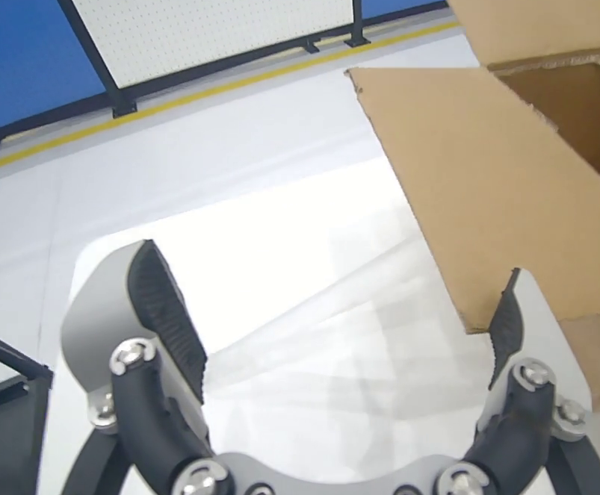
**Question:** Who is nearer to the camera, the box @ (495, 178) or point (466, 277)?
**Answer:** Point (466, 277) is closer.

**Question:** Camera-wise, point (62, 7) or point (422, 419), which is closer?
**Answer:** Going with point (422, 419).

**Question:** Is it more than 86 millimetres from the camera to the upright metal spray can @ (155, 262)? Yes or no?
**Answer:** I don't see an upright metal spray can.

